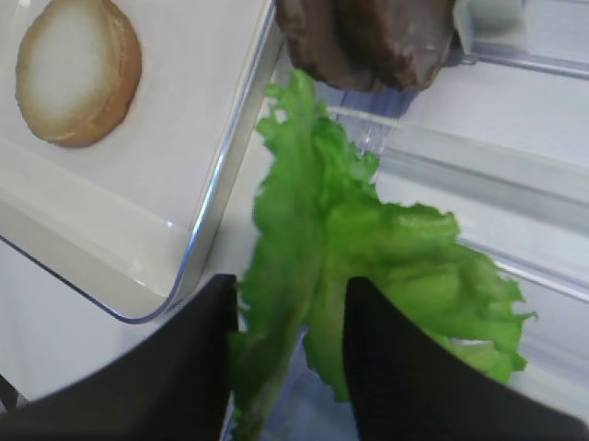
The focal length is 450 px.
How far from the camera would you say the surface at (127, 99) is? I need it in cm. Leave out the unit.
26

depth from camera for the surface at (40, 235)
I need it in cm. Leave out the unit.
28

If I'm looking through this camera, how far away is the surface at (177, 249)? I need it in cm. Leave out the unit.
24

